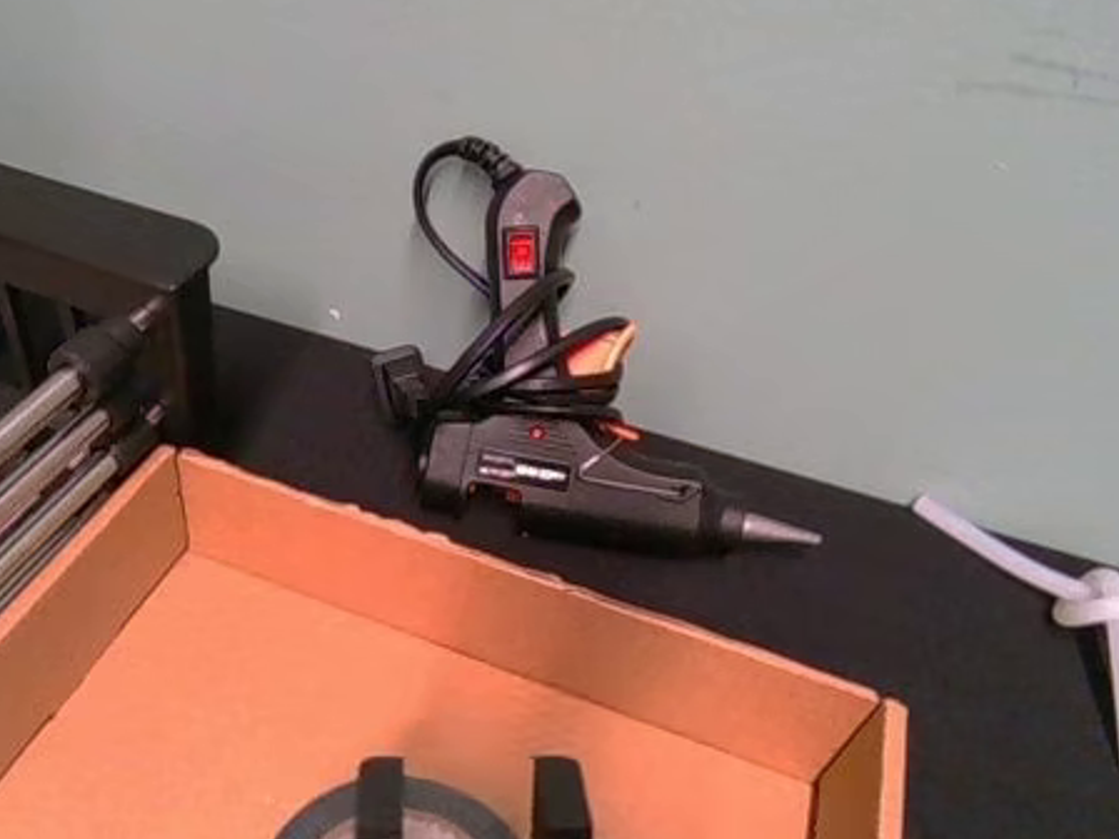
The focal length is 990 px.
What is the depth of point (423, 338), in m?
0.368
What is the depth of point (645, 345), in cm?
33.3
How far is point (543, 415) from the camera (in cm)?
29.8
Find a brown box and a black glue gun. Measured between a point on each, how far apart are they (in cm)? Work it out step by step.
Brown box: at (383, 632), depth ≈ 28.0 cm
Black glue gun: at (580, 483), depth ≈ 29.8 cm
Difference in the image plane ≈ 7.3 cm
Depth difference = 29.8 − 28.0 = 1.8 cm
Distance = √(difference in the image plane² + depth difference²) = √(7.3² + 1.8²) = 7.5 cm
